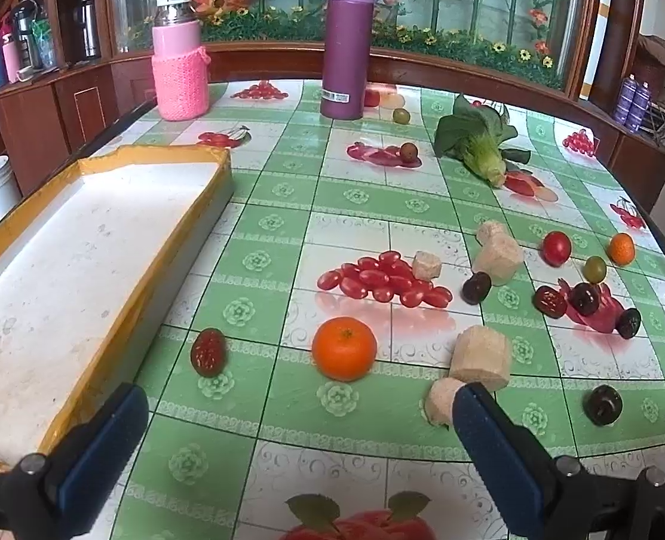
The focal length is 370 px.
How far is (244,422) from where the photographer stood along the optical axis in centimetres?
17.5

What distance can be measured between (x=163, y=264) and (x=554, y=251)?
1.018ft

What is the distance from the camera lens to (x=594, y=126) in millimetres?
1082

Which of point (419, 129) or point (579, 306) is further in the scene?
point (419, 129)

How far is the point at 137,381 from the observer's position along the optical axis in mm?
182

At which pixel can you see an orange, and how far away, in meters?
[344,349], 0.187 meters

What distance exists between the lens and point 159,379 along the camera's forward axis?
186 millimetres

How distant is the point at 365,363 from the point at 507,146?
464 mm

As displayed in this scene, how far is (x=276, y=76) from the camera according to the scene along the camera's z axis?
1.14 m

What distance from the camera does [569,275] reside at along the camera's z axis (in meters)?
0.29

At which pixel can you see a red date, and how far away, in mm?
(208, 352), 188 mm

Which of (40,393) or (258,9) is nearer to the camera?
(40,393)

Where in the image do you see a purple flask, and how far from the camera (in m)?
[350,45], 0.417 m

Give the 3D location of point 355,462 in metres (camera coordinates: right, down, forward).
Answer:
(0.013, 0.095, 0.165)

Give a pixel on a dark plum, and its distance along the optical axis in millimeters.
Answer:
(602, 404), 177 millimeters

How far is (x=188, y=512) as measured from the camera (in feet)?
0.44

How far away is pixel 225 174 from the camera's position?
289mm

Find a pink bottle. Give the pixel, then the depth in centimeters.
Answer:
(181,68), 40.8 centimeters

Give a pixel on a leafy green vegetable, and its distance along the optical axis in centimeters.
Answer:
(478, 146), 38.5 centimeters

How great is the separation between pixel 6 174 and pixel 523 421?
2.01 meters

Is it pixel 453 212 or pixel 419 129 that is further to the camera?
pixel 419 129

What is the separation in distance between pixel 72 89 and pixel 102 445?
1509mm

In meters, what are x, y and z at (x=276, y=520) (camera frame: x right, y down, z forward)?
(-0.023, 0.115, 0.139)
